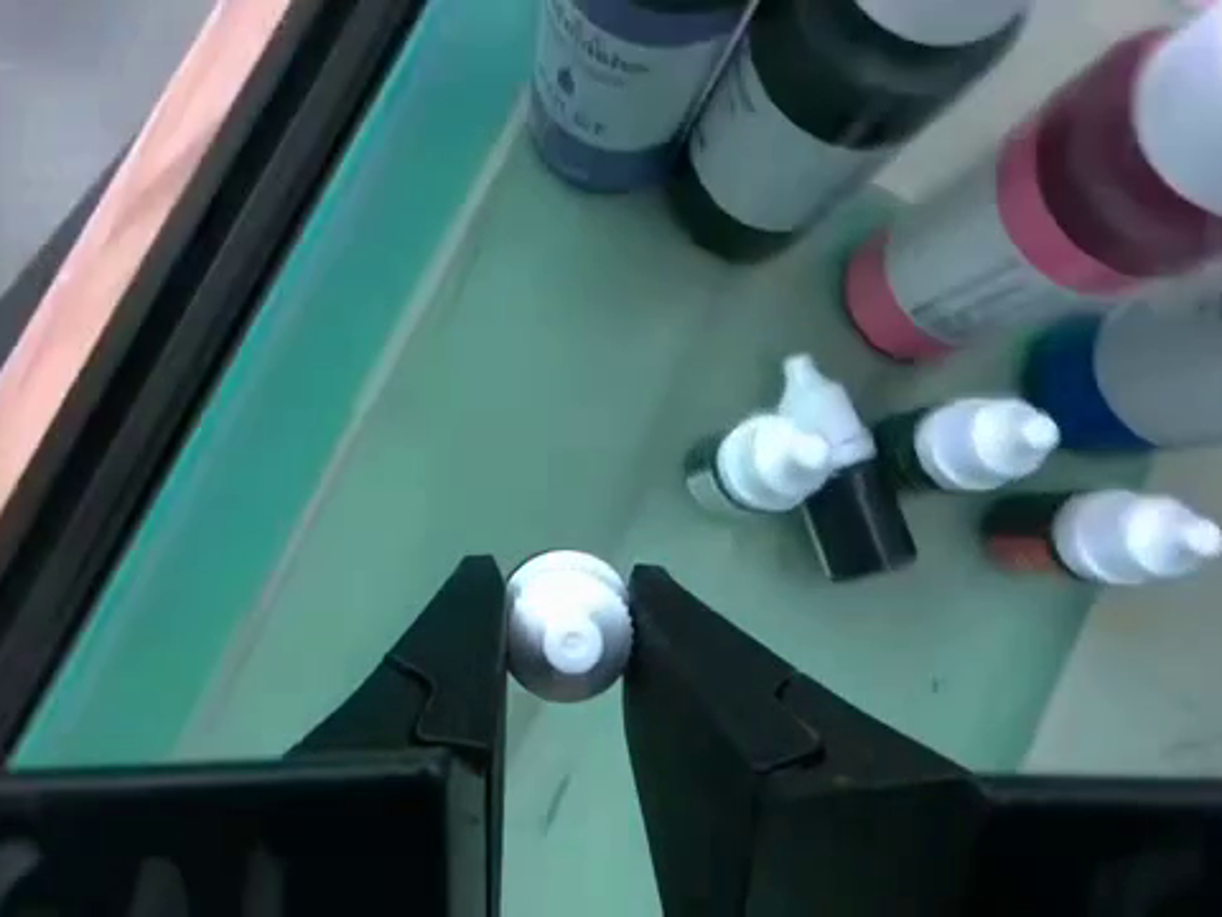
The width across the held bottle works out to 1.3cm.
